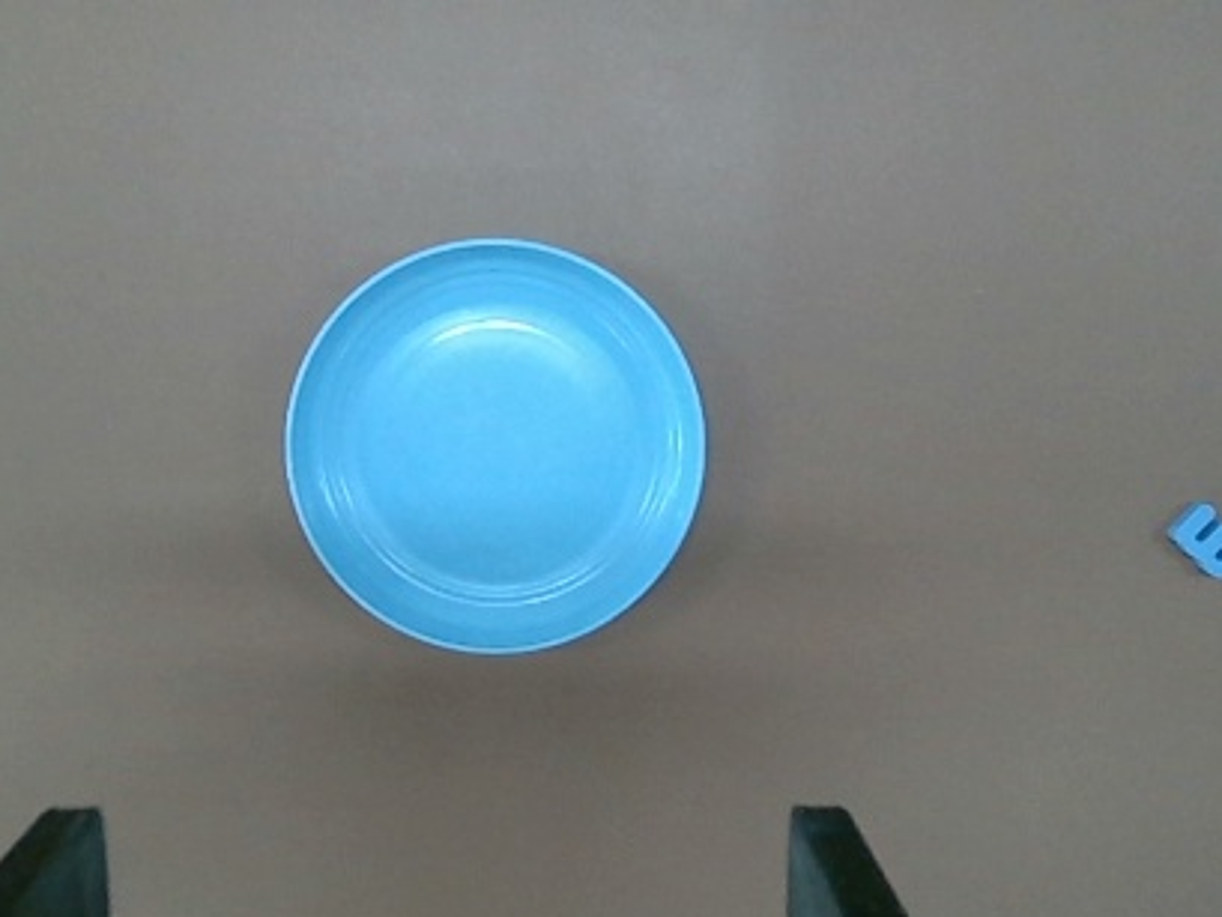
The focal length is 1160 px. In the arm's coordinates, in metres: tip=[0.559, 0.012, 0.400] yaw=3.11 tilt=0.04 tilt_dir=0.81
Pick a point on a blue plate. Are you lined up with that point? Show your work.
Blue plate: at (497, 428)
Going straight down, the gripper lands at: (525, 425)
Gap right in the image ≈ -0.013 m
Gap up in the image ≈ -0.001 m
Image right, in the arm's axes = (cos(yaw), sin(yaw)) = (cos(3.11), sin(3.11)) = (-1.000, 0.032)
Image up, in the arm's axes = (-sin(yaw), cos(yaw)) = (-0.032, -1.000)
Move = gap right * image right + gap up * image up = -0.013 * (-1.000, 0.032) + (-0.001) * (-0.032, -1.000) = (0.013, 0.001) m
New position = tip + move = (0.559, 0.012) + (0.013, 0.001) = (0.572, 0.013) m
Distance to move = sqrt(0.013^2 + 0.001^2) = 0.013 m
Lined up (within 0.02 m)? 0.013 < 0.02, so yes
